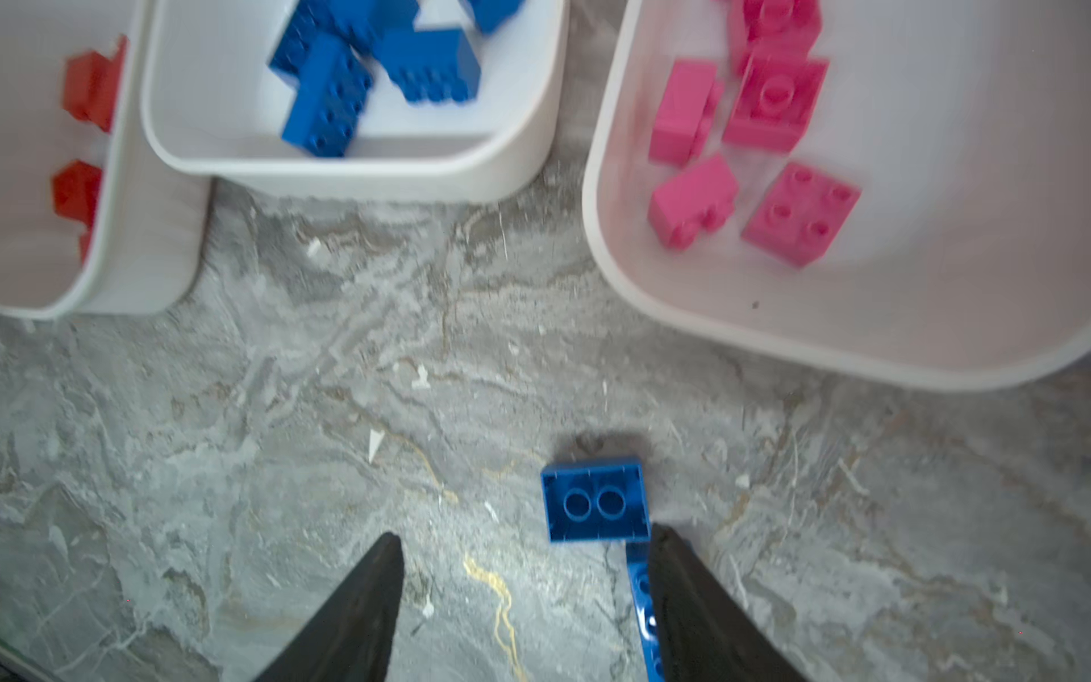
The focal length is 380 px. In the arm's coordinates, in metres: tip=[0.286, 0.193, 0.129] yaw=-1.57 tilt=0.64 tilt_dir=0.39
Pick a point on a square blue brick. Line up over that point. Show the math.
Square blue brick: pixel (595, 503)
Spot straight below the gripper: (568, 468)
Offset right in the image ≈ 0.012 m
Offset up in the image ≈ -0.015 m
Image right, in the arm's axes = (cos(yaw), sin(yaw)) = (cos(-1.57), sin(-1.57)) = (0.001, -1.000)
Image up, in the arm's axes = (-sin(yaw), cos(yaw)) = (1.000, 0.001)
Move = offset right × image right + offset up × image up = 0.012 × (0.001, -1.000) + (-0.015) × (1.000, 0.001) = (-0.015, -0.012) m
Goal = tip + move = (0.286, 0.193) + (-0.015, -0.012) = (0.271, 0.181) m
Distance to move = √((-0.015)² + (-0.012)²) = 0.019 m
Lined up already (within 0.02 m)? 0.019 < 0.02, so yes
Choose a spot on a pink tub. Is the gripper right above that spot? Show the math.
Pink tub: pixel (796, 319)
Spot straight below the gripper: (568, 468)
Offset right in the image ≈ 0.108 m
Offset up in the image ≈ 0.066 m
Image right, in the arm's axes = (cos(yaw), sin(yaw)) = (cos(-1.57), sin(-1.57)) = (0.001, -1.000)
Image up, in the arm's axes = (-sin(yaw), cos(yaw)) = (1.000, 0.001)
Move = offset right × image right + offset up × image up = 0.108 × (0.001, -1.000) + 0.066 × (1.000, 0.001) = (0.066, -0.108) m
Goal = tip + move = (0.286, 0.193) + (0.066, -0.108) = (0.352, 0.085) m
Distance to move = √(0.066² + (-0.108)²) = 0.127 m
Lined up (within 0.02 m)? 0.127 ≥ 0.02, so no
